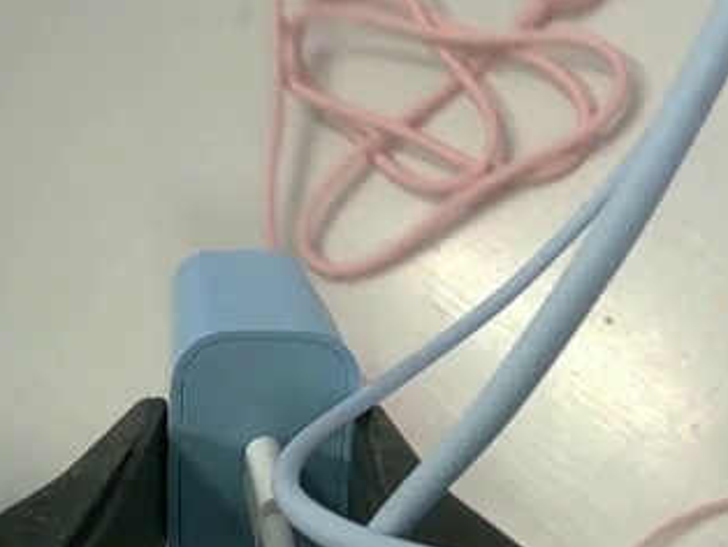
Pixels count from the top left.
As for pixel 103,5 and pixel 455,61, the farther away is pixel 103,5.
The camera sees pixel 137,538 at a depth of 0.086 m.
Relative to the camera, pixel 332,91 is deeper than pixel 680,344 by 0.104 m.
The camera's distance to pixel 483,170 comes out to 0.436 m.
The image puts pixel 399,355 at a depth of 0.434 m.
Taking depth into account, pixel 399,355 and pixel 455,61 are 0.148 m apart.
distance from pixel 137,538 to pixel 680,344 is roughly 0.342 m
